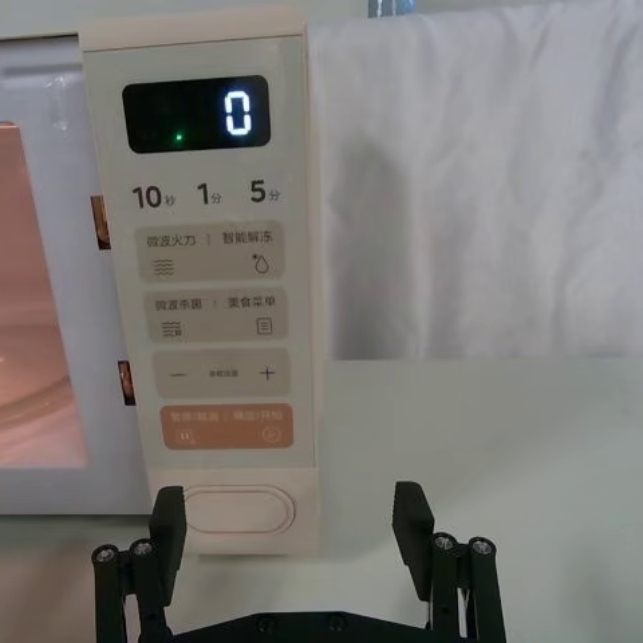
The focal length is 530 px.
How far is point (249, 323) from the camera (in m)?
0.218
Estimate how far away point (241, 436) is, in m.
0.237
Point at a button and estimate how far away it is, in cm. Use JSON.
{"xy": [235, 509], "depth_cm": 25.3}
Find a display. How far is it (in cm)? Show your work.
Pixel: (196, 113)
Endpoints: (125, 120), (269, 109)
Span in the image = √((269 − 125)² + (120 − 109)²) = 144 px
Real span ≈ 5.3 cm
Distance from the camera = focal length × real span ÷ span in the image = 530 × 5.3 ÷ 144 = 19.5 cm
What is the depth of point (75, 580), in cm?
26.8
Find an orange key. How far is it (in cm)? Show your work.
Pixel: (228, 429)
Endpoints: (163, 428), (293, 425)
Span in the image = √((293 − 163)² + (428 − 425)²) = 130 px
Real span ≈ 5.8 cm
Distance from the camera = focal length × real span ÷ span in the image = 530 × 5.8 ÷ 130 = 23.6 cm
